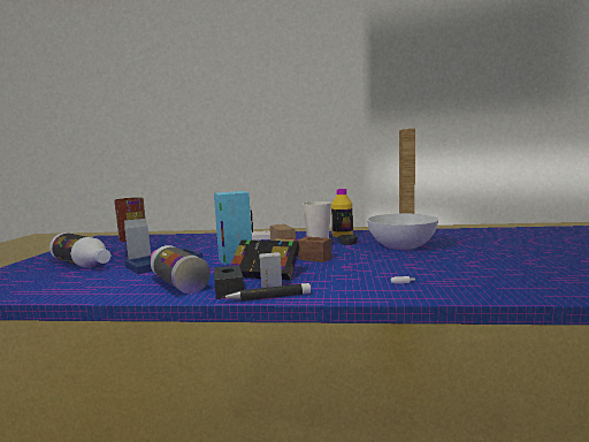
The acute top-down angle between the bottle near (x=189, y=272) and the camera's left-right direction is 52 degrees.
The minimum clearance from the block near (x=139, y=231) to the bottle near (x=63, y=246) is 1.8 inches.
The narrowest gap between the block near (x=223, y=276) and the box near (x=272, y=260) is 1.3 inches.
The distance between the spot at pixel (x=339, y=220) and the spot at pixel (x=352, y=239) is 4.3 inches.
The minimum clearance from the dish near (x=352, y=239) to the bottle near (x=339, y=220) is 2.0 inches.
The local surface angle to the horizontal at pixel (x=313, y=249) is 90 degrees.
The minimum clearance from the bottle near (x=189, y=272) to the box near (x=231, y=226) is 3.5 inches.
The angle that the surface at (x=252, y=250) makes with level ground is 32 degrees.
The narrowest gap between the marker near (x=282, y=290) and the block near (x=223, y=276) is 0.4 inches.
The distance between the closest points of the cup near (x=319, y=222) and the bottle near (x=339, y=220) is 2.9 inches.
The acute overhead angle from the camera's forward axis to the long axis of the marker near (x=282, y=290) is 80 degrees.
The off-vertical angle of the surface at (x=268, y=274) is 0 degrees.
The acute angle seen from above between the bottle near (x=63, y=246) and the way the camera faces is 52 degrees.
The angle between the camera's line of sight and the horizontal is 9 degrees.
